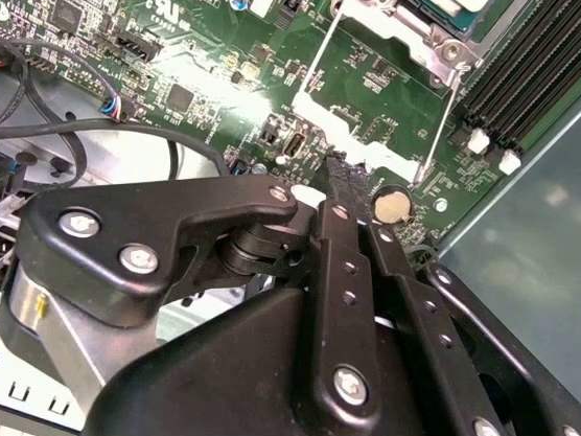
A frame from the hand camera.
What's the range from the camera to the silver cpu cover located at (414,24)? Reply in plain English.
Approximately 17.3 centimetres.
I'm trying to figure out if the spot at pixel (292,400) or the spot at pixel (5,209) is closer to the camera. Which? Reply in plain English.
The spot at pixel (292,400), it seems.
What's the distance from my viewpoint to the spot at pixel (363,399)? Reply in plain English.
Its depth is about 6.1 centimetres.
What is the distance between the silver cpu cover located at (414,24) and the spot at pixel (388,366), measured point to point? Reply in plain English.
About 14.8 centimetres, straight-line.
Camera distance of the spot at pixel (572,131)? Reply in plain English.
The spot at pixel (572,131) sits about 19.0 centimetres away.
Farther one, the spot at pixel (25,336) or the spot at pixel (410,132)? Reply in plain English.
The spot at pixel (410,132) is the farther one.
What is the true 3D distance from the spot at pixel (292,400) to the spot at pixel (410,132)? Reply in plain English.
Approximately 17.0 centimetres.
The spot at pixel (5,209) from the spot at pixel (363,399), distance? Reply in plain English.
It comes to 21.0 centimetres.
